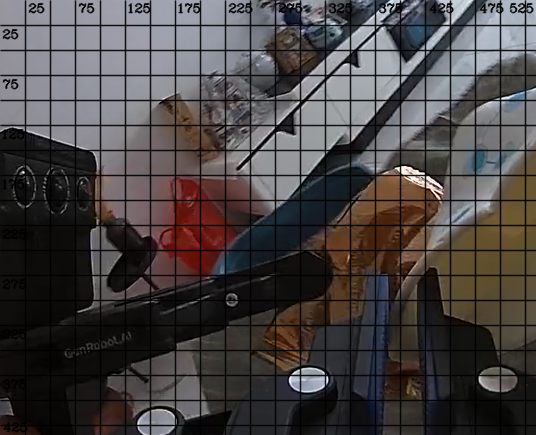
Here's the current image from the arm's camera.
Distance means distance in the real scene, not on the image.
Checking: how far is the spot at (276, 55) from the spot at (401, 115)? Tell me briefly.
Just about 0.609 metres.
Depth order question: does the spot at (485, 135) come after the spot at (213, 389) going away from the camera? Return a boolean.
false
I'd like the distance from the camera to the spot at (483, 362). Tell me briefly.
I'd say 0.083 metres.
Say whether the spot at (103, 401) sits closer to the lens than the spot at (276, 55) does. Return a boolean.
true
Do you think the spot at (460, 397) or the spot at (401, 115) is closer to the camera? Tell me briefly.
The spot at (460, 397) is closest.
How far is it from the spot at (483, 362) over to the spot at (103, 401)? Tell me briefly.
That's roughly 0.170 metres.
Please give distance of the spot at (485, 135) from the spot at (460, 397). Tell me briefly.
Roughly 0.081 metres in a straight line.
